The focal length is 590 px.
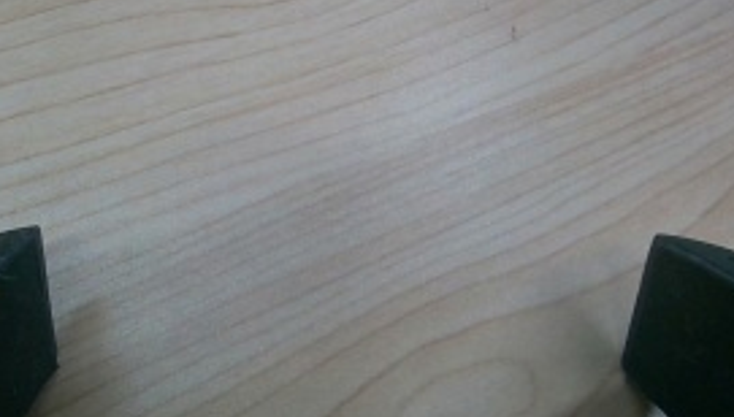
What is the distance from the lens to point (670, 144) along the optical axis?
0.406ft

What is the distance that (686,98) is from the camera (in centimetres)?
13.0

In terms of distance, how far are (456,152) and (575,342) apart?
0.040m

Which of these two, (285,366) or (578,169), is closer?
(285,366)

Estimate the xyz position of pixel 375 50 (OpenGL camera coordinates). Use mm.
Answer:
(1, 33, -126)

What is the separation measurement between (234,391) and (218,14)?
3.15 inches

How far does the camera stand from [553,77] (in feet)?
0.421

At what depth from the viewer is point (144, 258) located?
9.9cm

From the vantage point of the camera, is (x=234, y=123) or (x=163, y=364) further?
(x=234, y=123)

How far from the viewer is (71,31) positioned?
4.68 inches

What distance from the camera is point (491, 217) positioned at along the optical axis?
11.1 centimetres

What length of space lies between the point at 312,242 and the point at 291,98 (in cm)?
3.2

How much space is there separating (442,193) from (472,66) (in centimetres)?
3.1

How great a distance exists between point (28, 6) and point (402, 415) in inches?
4.47

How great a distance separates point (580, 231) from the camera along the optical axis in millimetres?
112

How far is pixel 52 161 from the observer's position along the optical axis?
4.13 inches

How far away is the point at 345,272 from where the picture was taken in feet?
0.336

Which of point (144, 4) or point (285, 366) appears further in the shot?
point (144, 4)

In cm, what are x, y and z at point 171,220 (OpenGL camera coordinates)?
(-3.5, -0.2, -10.3)

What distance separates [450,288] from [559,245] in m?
0.022

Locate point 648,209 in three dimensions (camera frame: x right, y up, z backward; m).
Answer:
(0.051, 0.000, -0.116)
